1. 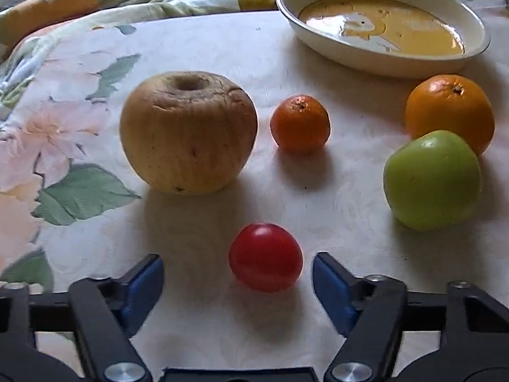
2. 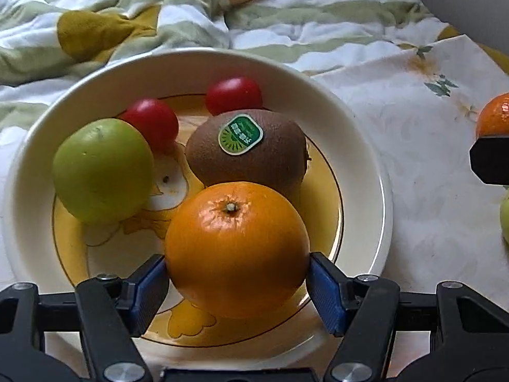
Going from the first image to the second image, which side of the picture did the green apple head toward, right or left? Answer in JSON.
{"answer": "left"}
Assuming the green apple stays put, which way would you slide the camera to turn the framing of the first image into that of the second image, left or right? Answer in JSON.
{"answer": "right"}
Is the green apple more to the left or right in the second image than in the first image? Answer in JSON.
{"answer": "left"}
